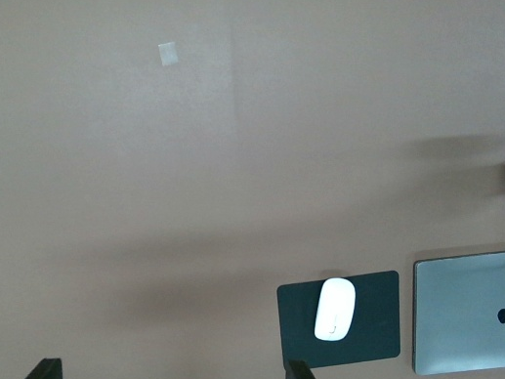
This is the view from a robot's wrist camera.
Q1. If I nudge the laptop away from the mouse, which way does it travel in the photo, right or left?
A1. right

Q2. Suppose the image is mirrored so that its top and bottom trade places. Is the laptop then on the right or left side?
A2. right

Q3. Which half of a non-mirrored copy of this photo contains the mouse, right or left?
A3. right

